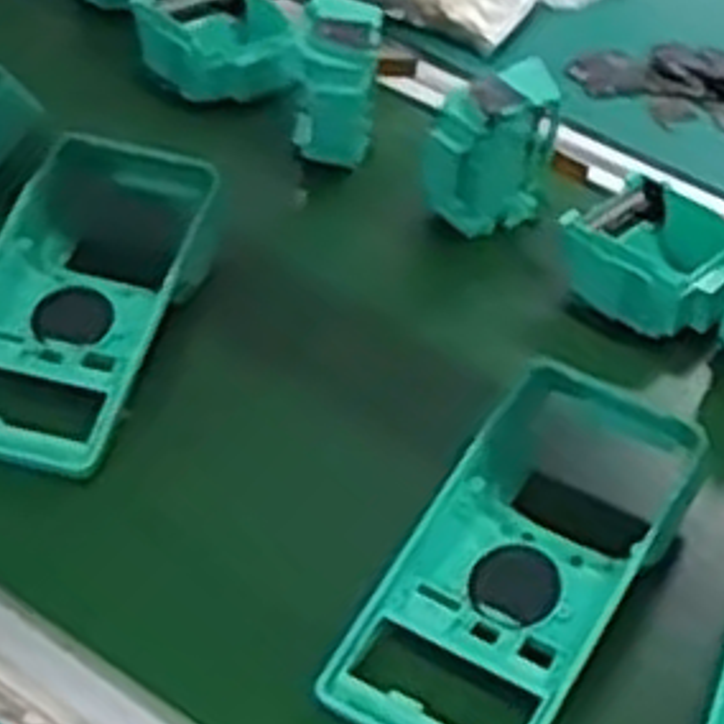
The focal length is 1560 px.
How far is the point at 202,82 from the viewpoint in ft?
2.878

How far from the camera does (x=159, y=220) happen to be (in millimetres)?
807

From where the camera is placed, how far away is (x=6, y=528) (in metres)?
0.732

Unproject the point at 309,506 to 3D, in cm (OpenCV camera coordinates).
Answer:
(-2.5, 7.1, 77.8)

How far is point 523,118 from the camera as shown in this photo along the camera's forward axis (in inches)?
30.40

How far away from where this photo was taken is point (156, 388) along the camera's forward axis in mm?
753

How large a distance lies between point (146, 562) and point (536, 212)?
266mm

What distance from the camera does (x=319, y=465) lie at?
77.8 cm

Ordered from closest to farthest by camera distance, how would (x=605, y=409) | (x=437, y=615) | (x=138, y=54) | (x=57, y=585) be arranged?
(x=437, y=615) → (x=605, y=409) → (x=57, y=585) → (x=138, y=54)

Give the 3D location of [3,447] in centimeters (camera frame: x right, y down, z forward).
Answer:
(-14.7, 3.5, 66.2)

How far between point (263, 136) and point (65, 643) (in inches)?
14.31

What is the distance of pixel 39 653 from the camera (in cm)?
58.3

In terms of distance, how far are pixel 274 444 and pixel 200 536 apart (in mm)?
56

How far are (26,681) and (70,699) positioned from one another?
0.017 m

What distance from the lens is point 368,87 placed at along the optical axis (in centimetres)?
82.7

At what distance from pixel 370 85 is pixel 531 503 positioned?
0.276m

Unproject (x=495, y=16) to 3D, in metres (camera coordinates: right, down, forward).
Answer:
(0.084, -0.218, 0.971)

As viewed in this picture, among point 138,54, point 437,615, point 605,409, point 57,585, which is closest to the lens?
point 437,615

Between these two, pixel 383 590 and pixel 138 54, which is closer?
pixel 383 590

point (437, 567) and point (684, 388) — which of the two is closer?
point (437, 567)

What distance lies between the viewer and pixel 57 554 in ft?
2.436

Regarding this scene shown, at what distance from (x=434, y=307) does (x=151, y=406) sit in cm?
15.2

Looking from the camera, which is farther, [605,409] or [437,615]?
[605,409]
